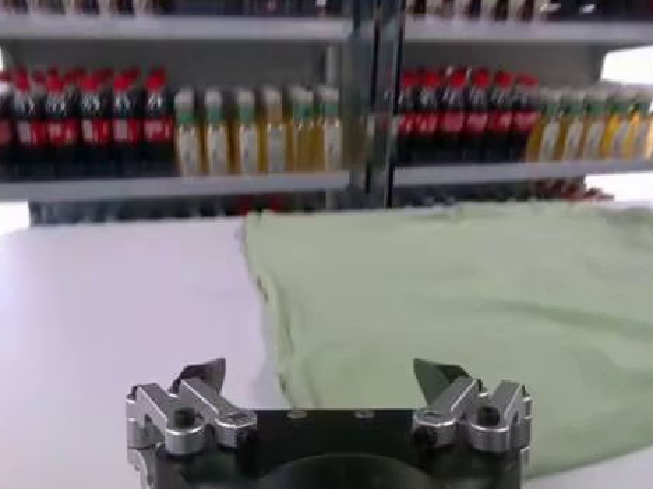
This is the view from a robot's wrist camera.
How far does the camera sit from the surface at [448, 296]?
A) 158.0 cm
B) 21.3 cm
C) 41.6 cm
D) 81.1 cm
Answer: C
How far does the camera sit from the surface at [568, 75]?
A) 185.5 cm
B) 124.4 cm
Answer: B
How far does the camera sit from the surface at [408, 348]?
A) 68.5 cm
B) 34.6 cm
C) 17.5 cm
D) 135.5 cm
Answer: B
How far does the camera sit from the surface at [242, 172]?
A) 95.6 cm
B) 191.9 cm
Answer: A
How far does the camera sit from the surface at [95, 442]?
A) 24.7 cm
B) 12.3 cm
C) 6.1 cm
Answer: A
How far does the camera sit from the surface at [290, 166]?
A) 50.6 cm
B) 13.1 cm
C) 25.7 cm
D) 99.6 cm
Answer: D
